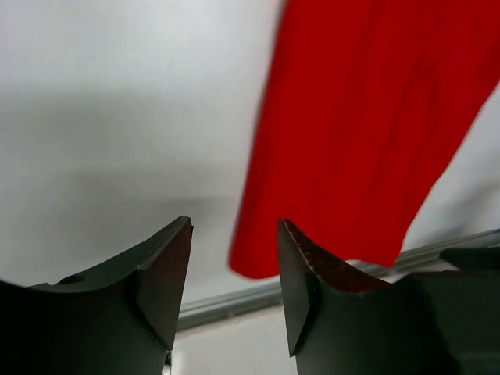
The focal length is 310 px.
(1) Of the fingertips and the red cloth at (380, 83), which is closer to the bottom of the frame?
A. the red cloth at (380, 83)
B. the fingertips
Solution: B
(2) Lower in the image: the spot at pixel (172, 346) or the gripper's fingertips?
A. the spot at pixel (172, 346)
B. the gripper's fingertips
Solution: A
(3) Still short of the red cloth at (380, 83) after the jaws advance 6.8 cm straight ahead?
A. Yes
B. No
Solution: A
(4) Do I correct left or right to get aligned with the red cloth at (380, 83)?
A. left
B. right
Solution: B
